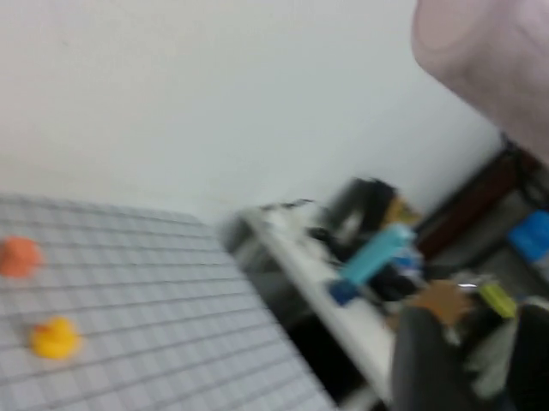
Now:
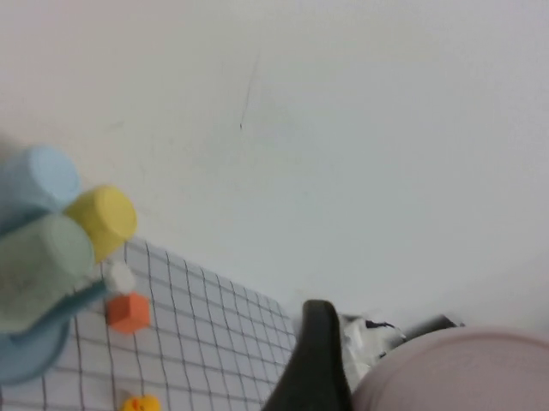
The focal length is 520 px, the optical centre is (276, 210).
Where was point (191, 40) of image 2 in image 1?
out of view
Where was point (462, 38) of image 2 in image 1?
out of view
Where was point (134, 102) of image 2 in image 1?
out of view
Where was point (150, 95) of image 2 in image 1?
out of view
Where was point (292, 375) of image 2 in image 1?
on the gripper
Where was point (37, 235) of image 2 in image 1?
out of view
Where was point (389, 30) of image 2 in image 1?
out of view
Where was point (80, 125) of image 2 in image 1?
out of view
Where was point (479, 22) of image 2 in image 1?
out of view
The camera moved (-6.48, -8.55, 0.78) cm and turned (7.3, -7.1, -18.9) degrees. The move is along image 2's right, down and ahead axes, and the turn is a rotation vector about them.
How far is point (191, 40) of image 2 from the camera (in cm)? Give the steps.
Match in image 1: out of view, so can't triangulate
Depth by eye ≈ 51.7 cm
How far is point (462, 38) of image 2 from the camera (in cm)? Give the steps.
Match in image 1: out of view, so can't triangulate
Depth by eye ≈ 57.7 cm
